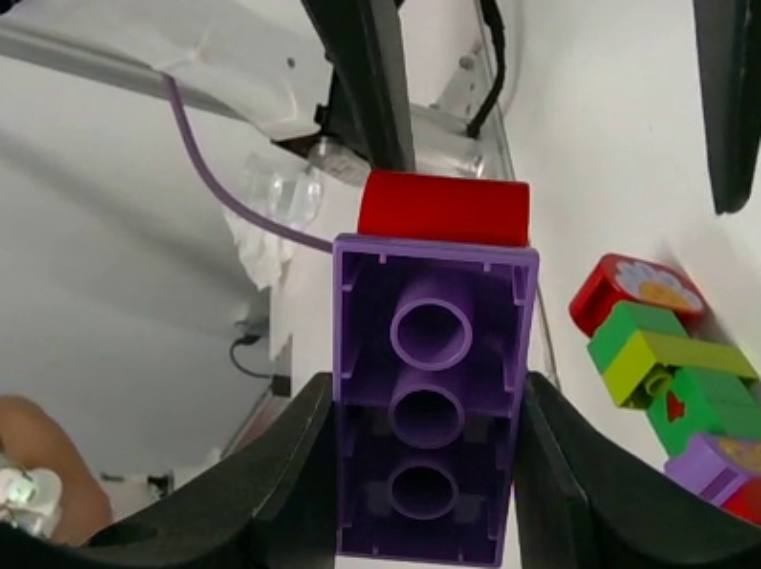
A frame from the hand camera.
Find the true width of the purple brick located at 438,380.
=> 3.1 cm
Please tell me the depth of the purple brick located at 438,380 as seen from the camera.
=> 12.4 cm
